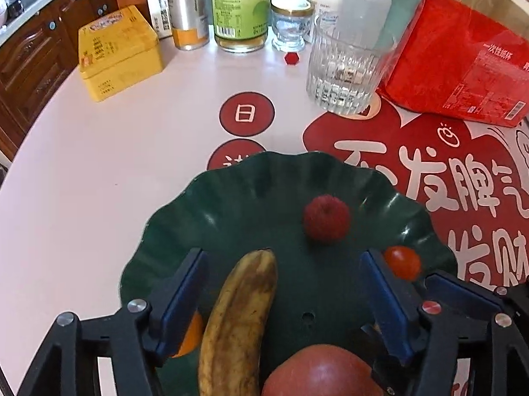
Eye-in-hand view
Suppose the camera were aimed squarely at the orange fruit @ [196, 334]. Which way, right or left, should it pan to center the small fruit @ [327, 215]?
right
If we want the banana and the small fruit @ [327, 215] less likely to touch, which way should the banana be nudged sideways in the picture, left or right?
left
